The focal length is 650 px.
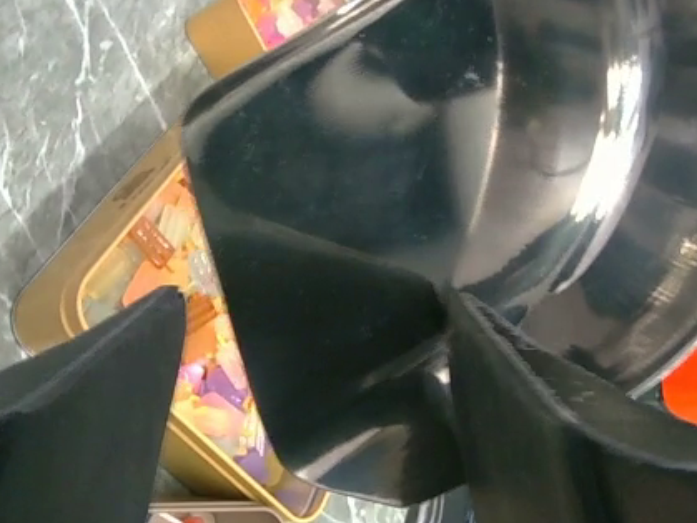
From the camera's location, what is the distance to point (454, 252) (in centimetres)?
14.8

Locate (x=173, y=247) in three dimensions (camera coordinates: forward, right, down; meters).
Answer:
(0.352, -0.095, -0.008)

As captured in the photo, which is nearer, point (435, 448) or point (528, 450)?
point (528, 450)

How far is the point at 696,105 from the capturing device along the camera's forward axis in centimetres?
16.0

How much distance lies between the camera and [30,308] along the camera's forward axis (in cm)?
28.6

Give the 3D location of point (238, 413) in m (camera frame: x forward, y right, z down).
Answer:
(0.376, -0.063, 0.087)

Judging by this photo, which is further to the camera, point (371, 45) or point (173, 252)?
point (173, 252)

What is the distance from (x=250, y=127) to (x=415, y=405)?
0.245 feet

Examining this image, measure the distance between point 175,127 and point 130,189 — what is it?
0.215ft

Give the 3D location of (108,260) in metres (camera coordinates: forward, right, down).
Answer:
(0.316, -0.117, -0.001)

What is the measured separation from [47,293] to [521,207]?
21.6 cm

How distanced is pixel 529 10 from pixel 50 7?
0.290 metres

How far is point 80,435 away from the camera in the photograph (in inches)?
3.63

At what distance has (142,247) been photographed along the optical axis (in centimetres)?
33.3

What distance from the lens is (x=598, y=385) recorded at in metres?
0.090

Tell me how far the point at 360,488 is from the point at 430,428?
2.0 cm

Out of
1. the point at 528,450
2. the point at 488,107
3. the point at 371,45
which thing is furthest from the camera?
the point at 488,107

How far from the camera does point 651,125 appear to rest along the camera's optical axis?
163 mm

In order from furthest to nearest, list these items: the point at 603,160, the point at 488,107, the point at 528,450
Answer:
the point at 603,160, the point at 488,107, the point at 528,450

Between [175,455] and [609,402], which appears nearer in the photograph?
[609,402]

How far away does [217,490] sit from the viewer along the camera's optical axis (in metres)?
0.340

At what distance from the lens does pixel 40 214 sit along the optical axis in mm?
314

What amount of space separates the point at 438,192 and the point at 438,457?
5.9 cm
